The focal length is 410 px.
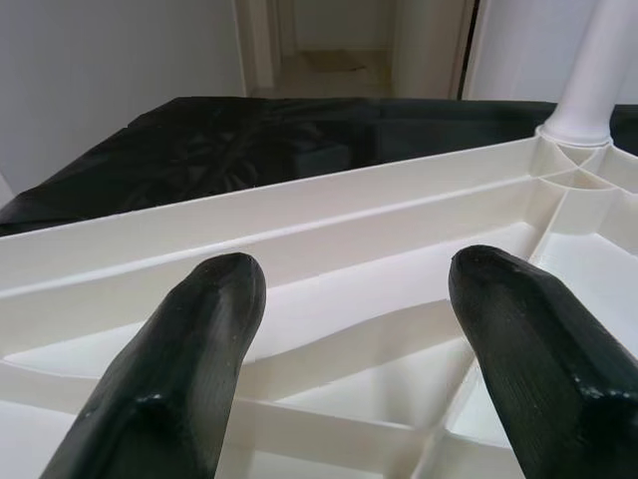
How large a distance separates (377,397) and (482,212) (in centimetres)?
14.8

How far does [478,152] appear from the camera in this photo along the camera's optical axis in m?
0.288

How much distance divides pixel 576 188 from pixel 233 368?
10.77 inches

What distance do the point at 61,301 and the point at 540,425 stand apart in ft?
0.643

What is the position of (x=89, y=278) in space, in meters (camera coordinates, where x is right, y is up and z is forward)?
(-0.108, -0.019, 0.187)

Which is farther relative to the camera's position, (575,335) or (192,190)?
(192,190)

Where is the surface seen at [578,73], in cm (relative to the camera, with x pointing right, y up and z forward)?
(19.0, 12.2, 30.1)

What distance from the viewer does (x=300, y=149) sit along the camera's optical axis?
40.6 cm

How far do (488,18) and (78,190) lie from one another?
2.537 ft

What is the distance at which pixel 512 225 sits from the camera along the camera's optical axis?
0.892ft

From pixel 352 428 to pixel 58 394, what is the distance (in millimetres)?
118

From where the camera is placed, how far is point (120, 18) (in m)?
0.839

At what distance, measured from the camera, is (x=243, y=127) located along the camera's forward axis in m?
0.465

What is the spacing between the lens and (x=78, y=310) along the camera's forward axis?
0.618 ft

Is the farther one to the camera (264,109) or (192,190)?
(264,109)

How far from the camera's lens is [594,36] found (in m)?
0.287

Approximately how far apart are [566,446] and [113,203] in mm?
325

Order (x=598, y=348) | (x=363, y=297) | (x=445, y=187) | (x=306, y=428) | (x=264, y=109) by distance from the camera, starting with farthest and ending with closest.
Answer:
(x=264, y=109) → (x=445, y=187) → (x=363, y=297) → (x=306, y=428) → (x=598, y=348)

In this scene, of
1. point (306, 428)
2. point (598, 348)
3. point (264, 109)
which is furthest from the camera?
point (264, 109)

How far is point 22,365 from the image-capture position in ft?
0.583

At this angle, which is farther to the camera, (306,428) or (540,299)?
(306,428)

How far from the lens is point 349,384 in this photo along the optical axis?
16.9 centimetres

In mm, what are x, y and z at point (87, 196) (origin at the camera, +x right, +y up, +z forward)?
(-188, 33, 321)
